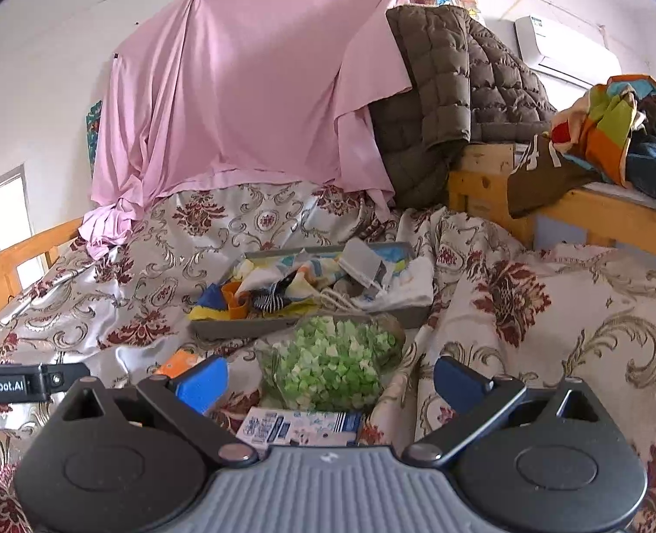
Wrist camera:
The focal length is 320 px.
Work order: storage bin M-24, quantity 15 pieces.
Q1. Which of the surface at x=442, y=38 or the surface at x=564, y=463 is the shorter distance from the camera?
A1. the surface at x=564, y=463

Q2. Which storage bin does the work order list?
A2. The work order lists storage bin M-24.

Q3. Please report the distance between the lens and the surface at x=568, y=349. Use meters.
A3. roughly 0.228 metres

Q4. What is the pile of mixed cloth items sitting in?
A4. The cloth items are in a shallow grey tray on the bed.

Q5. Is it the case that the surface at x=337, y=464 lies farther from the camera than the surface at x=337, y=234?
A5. no

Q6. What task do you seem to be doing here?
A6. You seem to be handling or sorting small items on a bed, though the exact task isn't clear.

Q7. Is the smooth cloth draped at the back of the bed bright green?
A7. No, it is pink.

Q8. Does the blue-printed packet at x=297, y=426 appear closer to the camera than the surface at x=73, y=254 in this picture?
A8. yes

